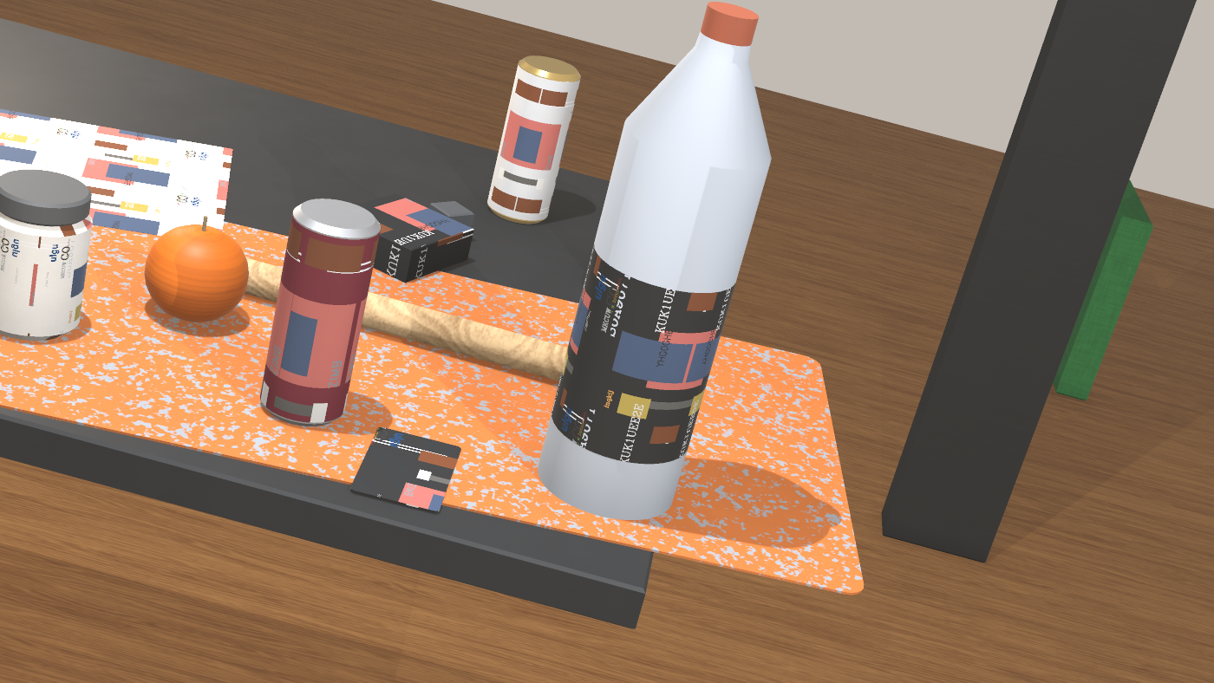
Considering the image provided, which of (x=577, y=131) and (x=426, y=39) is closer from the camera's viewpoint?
(x=577, y=131)

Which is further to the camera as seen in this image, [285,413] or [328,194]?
[328,194]

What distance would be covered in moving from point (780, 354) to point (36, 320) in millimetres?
562

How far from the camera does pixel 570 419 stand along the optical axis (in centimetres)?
109.0

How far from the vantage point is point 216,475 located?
104.2 cm

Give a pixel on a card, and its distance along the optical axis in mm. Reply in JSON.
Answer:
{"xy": [407, 469], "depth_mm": 1093}

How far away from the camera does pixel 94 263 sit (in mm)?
1253

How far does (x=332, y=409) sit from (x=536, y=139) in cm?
44.6

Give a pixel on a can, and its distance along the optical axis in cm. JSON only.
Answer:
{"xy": [319, 311], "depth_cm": 107.7}

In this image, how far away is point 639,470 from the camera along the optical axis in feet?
3.568

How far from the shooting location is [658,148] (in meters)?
1.011

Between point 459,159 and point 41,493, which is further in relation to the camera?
point 41,493

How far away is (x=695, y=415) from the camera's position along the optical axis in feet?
3.614

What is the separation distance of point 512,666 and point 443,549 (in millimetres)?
1512

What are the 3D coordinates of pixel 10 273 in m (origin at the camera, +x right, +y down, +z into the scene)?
(-0.365, -0.042, 1.104)

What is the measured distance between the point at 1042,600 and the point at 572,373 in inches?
84.86

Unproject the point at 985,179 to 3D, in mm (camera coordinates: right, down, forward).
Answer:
(1123, -480, 5341)

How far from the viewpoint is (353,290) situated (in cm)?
107.9

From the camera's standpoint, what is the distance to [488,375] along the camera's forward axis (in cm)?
123.9
